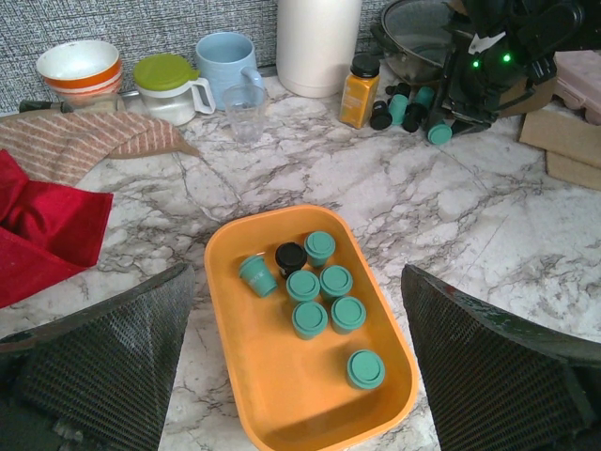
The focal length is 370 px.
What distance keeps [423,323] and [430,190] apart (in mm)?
455

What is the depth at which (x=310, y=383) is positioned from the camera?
37.7cm

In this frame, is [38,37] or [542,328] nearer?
[542,328]

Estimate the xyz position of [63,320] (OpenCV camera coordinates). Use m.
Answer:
(-0.057, 0.022, 0.087)

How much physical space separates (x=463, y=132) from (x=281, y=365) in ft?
1.451

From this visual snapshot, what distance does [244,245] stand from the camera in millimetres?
436

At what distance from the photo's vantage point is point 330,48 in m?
0.580

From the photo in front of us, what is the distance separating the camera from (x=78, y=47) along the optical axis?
0.578m

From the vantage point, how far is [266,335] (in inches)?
15.84

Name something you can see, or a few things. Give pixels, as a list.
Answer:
- storage basket (246,376)

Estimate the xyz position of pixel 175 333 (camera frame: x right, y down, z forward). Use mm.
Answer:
(-44, 38, 130)

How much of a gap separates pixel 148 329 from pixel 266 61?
2.278 ft

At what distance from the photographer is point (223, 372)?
0.382 m

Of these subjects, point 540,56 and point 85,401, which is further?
point 540,56

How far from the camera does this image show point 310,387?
376mm

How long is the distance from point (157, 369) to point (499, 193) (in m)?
0.562

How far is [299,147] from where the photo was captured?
1.897 ft

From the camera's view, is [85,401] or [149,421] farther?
[149,421]
